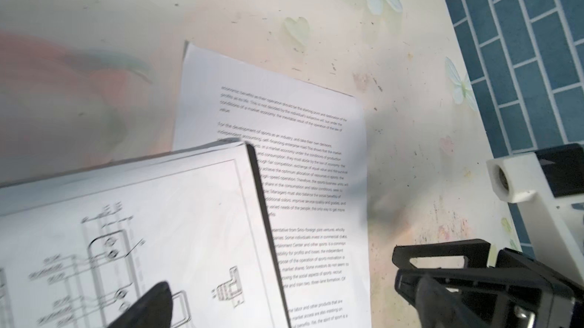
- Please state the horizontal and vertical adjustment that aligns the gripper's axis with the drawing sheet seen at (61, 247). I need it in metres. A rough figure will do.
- Left: 0.14 m, down: 0.03 m.
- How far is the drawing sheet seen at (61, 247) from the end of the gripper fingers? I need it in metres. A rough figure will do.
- 0.15 m.
